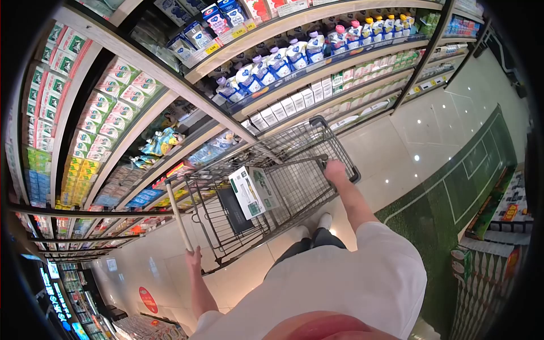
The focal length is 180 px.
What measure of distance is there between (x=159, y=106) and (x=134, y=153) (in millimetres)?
429

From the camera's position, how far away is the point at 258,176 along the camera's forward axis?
1.017 meters

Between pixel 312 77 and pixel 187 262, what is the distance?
0.936 metres

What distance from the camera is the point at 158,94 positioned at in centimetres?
42.4

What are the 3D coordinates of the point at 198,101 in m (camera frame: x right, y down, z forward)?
(-0.207, -0.198, 0.440)

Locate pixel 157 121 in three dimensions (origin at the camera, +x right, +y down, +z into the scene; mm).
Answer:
(-489, -213, 614)

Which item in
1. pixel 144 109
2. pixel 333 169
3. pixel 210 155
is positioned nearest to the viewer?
pixel 144 109

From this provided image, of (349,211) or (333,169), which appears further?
(333,169)

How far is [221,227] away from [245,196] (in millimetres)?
225

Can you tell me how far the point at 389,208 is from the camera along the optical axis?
122.3 centimetres

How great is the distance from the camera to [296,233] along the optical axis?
1.311 metres

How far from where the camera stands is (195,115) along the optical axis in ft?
2.259

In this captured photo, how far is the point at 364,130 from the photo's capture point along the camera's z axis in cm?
138.8

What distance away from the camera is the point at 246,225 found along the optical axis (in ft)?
3.019

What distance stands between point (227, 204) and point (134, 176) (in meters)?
0.542

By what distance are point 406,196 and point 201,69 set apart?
1667 mm

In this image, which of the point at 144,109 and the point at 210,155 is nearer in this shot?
the point at 144,109

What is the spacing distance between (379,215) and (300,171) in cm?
84.5

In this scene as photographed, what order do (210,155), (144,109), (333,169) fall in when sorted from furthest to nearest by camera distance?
1. (210,155)
2. (333,169)
3. (144,109)

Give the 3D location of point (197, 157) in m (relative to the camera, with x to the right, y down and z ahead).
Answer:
(-0.420, -0.078, 0.935)

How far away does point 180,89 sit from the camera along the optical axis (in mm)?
366

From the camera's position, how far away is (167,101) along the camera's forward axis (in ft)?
1.421
